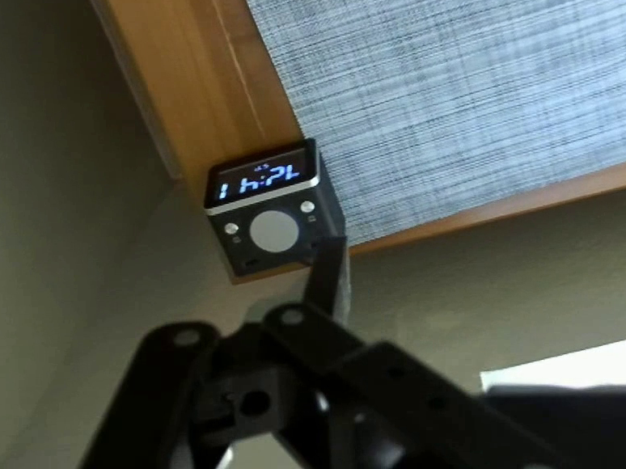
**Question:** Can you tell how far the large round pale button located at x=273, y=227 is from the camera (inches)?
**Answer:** approx. 19.3 inches

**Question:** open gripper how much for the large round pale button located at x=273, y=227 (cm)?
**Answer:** approx. 4.0 centimetres

